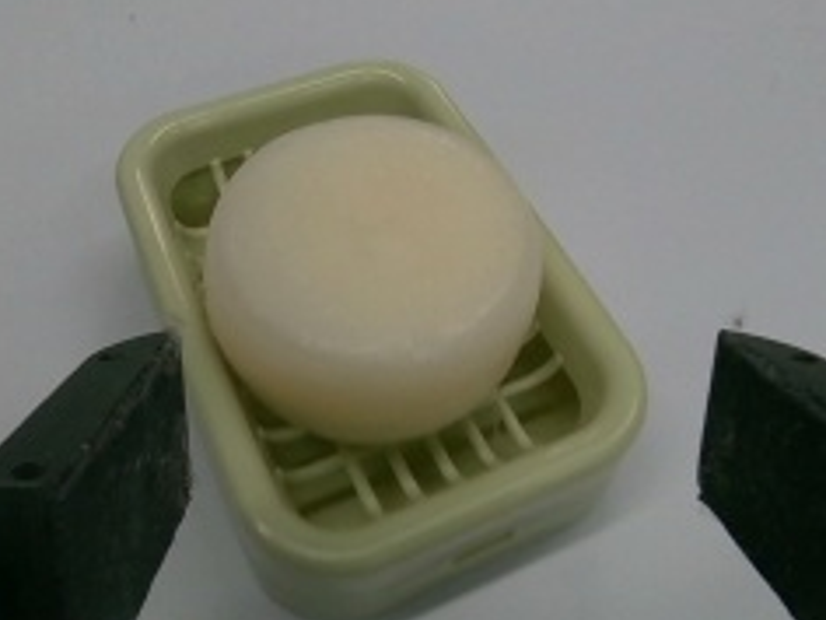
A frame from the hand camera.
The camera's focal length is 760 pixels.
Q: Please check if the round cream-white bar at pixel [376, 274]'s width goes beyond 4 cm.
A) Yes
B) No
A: A) Yes
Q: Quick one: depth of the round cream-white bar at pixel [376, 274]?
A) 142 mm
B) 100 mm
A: A) 142 mm
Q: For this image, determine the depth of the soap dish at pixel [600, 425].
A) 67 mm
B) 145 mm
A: B) 145 mm
